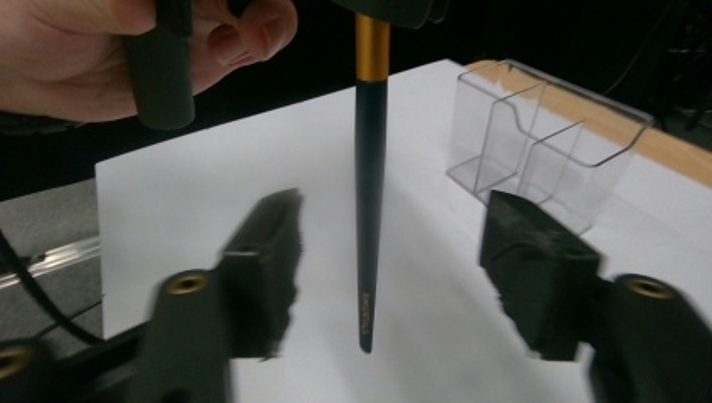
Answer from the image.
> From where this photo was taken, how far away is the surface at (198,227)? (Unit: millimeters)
331 mm
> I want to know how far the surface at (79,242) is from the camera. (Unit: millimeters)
1262 mm
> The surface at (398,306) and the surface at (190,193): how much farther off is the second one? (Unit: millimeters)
105 mm
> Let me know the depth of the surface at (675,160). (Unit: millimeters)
393 mm
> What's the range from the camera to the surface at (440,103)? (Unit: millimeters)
472 mm
